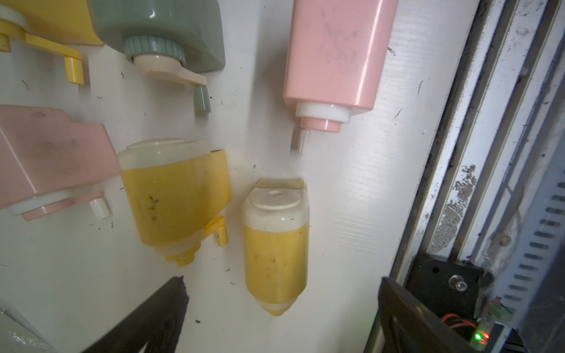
* **the point at (58, 258) vs the yellow plastic pencil sharpener at (275, 244) closest:** the yellow plastic pencil sharpener at (275, 244)
* **the point at (515, 70) camera distance:** 161 mm
* **lens-to-point at (109, 90) distance:** 192 mm
* **est. distance the yellow plastic pencil sharpener at (275, 244) to the point at (314, 317):** 160 mm
* **the point at (134, 286) depth value:** 237 mm
* **depth to the point at (314, 317):** 223 mm
